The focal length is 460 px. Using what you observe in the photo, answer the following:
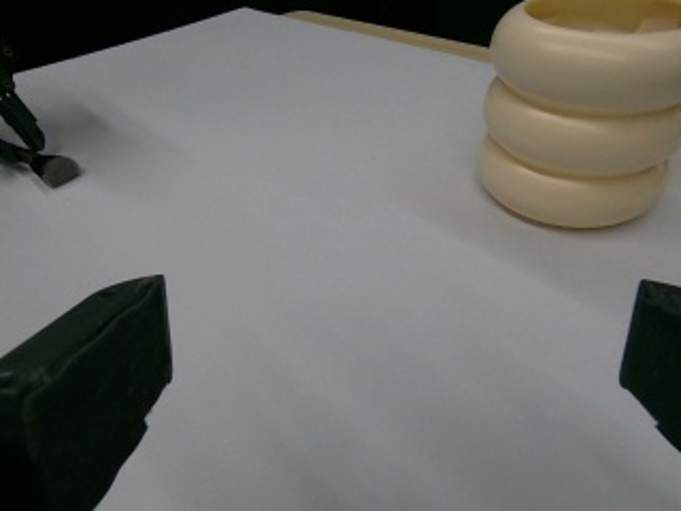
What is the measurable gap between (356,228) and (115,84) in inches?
13.58

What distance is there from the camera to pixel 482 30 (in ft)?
4.721

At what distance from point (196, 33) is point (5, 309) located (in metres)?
0.451

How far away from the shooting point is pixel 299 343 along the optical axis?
20.7 centimetres

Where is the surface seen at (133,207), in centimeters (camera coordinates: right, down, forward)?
(-13.3, -3.1, 29.8)

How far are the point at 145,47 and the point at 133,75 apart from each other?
0.088m

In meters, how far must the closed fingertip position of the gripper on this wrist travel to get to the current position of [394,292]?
0.114

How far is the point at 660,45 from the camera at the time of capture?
0.188m

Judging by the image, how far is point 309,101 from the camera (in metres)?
0.399

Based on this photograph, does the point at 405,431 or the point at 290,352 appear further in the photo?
the point at 290,352

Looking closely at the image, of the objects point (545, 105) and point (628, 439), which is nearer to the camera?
point (628, 439)

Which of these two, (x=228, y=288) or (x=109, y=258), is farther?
(x=109, y=258)

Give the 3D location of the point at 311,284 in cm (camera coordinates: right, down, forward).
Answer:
(-1.4, 1.5, 23.4)

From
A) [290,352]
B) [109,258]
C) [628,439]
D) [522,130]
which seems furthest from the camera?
[109,258]

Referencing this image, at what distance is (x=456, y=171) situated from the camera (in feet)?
0.984

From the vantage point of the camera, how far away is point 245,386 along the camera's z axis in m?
0.193

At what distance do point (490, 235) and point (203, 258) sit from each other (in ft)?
0.518

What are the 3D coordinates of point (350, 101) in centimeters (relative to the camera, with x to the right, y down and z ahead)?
(0.8, -13.1, 39.3)

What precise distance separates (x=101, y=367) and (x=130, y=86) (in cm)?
46.3

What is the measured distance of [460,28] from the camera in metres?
1.444

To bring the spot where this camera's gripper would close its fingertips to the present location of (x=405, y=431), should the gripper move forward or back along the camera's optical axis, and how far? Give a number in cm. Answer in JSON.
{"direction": "forward", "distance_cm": 6.0}

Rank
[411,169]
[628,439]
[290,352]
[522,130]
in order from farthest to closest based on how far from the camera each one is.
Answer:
[411,169] > [522,130] > [290,352] > [628,439]

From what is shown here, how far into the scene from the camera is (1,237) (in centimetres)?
28.6

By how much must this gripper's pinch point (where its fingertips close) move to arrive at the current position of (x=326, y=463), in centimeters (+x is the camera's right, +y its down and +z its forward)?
(-1.6, 6.6, 5.4)

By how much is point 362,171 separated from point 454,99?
132 millimetres

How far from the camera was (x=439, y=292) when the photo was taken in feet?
0.729

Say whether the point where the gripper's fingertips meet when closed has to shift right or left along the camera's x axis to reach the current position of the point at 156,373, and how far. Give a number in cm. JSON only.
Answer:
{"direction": "left", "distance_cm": 4.3}
